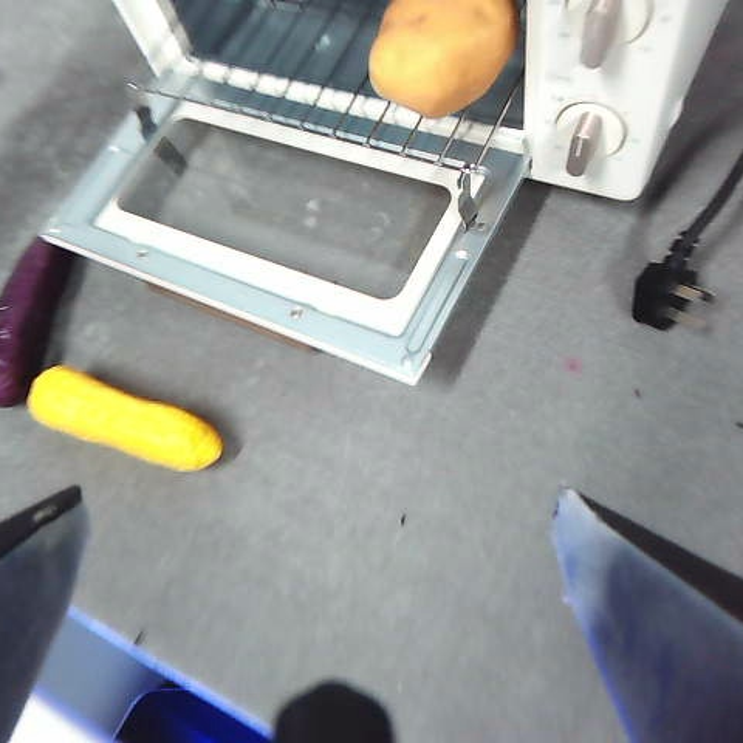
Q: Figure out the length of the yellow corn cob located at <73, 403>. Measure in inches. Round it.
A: approximately 5 inches
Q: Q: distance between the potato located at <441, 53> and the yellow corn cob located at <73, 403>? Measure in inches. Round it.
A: approximately 11 inches
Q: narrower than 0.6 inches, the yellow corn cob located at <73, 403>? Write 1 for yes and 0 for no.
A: 0
